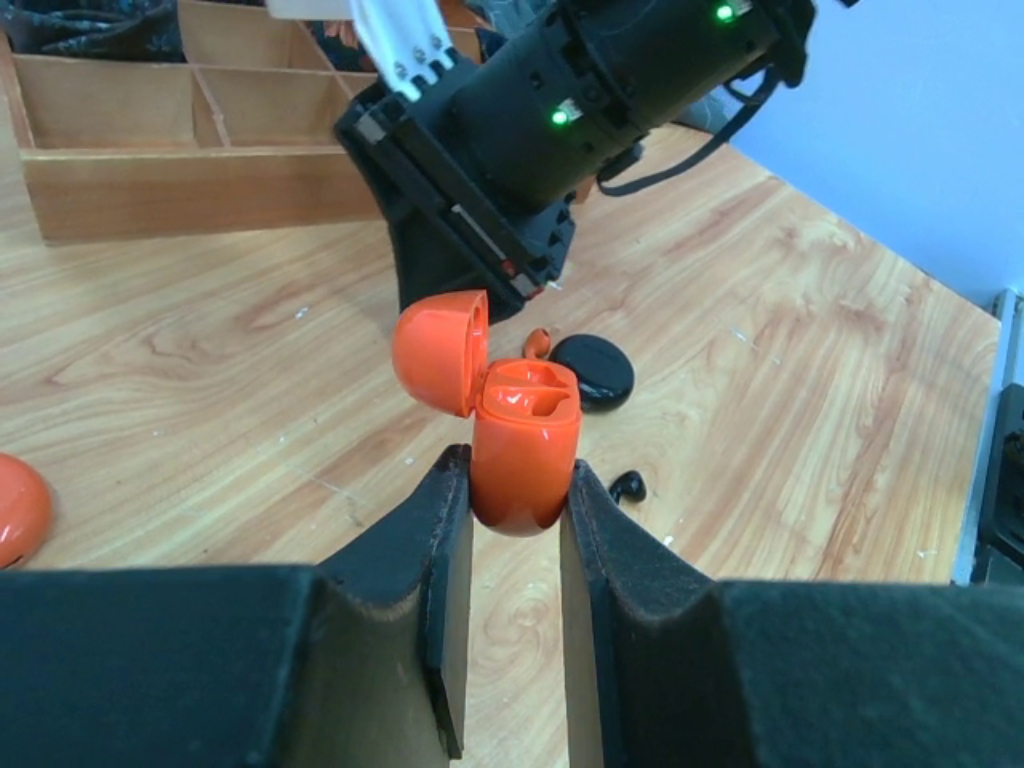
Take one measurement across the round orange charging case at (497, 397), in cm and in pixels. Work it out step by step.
Actual span: about 4.6 cm
Endpoints: (440, 296), (560, 508)
Span in the image = sqrt((560 - 440)^2 + (508 - 296)^2) = 244 px
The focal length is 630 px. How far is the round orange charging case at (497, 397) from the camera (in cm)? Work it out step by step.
Distance from the camera = focal length * actual span / span in the image = 630 * 4.6 / 244 = 11.9 cm
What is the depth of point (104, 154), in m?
0.282
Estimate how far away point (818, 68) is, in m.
0.657
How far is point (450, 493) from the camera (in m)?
0.113
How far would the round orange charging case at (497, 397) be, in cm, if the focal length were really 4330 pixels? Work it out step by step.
Distance from the camera = focal length * actual span / span in the image = 4330 * 4.6 / 244 = 81.6 cm
